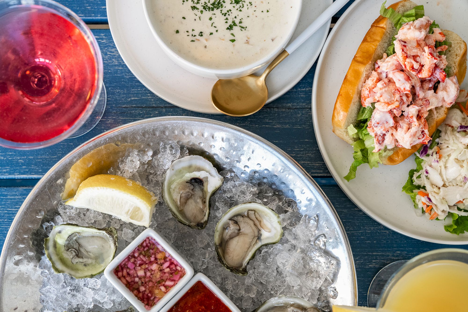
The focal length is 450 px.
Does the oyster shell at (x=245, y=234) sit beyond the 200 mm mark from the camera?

Yes.

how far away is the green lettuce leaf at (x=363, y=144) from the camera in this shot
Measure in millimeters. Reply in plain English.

Approximately 427 mm.

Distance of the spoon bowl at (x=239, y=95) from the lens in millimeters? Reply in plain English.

425 mm or so.

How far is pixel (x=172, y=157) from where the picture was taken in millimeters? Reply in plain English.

About 404 mm.

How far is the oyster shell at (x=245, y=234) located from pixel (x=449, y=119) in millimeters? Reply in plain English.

Around 230 mm, point to point.

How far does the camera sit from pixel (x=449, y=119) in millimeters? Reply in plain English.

Maybe 441 mm.

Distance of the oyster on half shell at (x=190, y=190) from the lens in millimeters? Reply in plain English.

That's 408 mm.

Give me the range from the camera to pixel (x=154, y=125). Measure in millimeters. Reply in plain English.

Somewhere near 398 mm.

